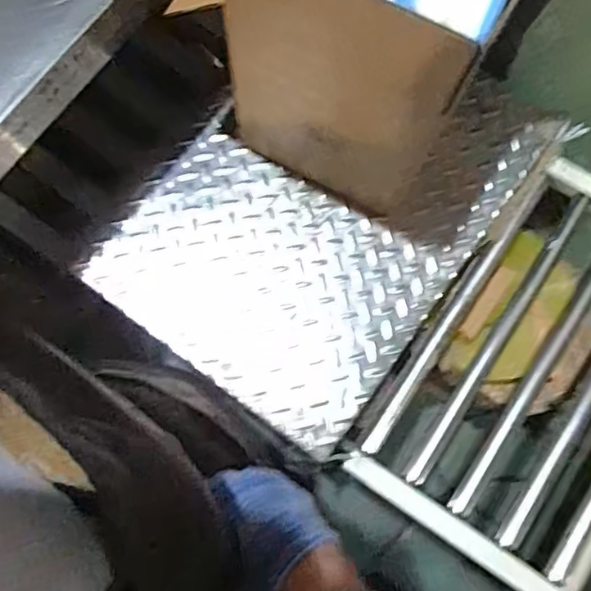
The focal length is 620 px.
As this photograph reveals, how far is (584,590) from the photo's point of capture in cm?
86.9

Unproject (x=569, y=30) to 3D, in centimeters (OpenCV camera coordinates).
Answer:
(69.6, -67.4, 156.8)

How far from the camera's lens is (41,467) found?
0.271 meters

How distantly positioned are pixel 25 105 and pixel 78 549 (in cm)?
57.2

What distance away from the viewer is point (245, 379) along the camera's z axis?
910 mm

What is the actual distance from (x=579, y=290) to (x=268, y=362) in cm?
52.1

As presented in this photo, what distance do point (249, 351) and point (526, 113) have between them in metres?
0.589

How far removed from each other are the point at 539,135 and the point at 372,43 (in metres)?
0.511

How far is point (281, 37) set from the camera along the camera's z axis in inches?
26.07

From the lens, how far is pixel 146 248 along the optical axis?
951 millimetres

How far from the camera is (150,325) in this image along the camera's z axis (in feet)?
3.054

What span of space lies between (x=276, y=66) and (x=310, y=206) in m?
0.285

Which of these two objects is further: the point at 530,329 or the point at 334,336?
the point at 530,329

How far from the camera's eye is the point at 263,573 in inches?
14.77

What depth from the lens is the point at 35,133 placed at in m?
0.730

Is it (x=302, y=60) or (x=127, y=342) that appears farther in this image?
(x=127, y=342)

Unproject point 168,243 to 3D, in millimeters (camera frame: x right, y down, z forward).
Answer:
(-196, -80, 953)

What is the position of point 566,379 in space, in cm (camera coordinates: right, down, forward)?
(46.7, 14.5, 107.0)

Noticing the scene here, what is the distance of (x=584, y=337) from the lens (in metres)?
1.081

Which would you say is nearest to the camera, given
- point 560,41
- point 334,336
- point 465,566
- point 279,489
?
point 279,489

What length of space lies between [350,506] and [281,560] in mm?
1042

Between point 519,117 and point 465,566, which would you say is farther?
point 465,566

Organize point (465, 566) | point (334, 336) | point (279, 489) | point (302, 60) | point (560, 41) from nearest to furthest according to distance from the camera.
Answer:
1. point (279, 489)
2. point (302, 60)
3. point (334, 336)
4. point (465, 566)
5. point (560, 41)
